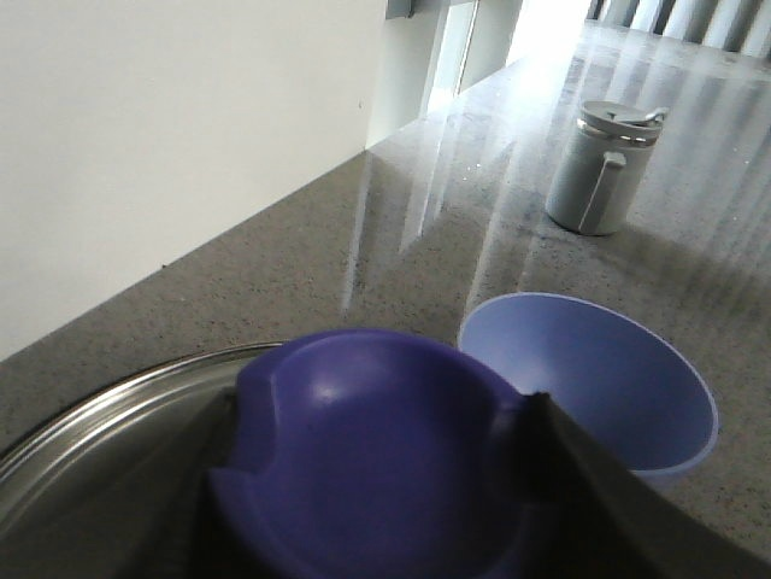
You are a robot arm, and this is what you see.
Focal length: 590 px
Prompt: what's the forward distance to the light blue bowl at (624, 385) from the fingertips along the approach axis
Reply in plain English.
Response: Close to 25.1 centimeters.

Prompt: What lateral offset separates the light blue bowl at (624, 385) from the gripper's fingertips? Reply in plain English.
Response: Should be 16.5 centimeters right.

